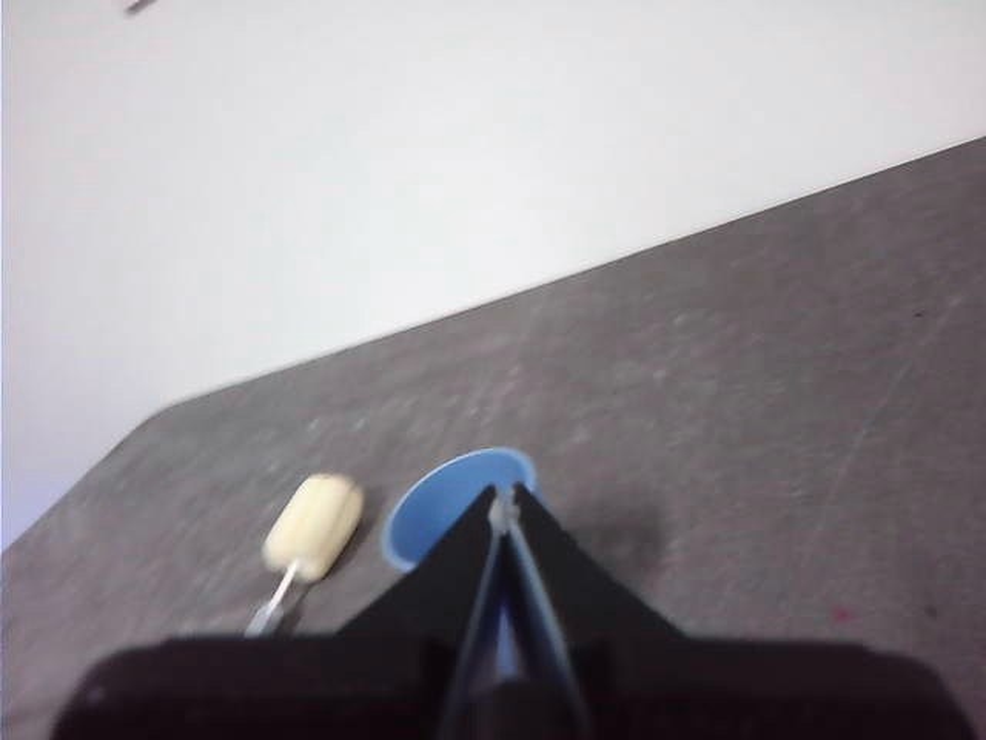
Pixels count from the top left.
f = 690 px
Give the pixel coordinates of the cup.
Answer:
(x=447, y=503)
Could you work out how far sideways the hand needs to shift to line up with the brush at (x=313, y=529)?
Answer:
left by 14.0 centimetres
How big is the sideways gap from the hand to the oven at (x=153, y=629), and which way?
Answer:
There isn't an oven in this view.
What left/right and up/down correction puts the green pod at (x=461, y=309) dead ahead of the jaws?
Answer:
I can't answer that: there isn't a green pod in the photo.
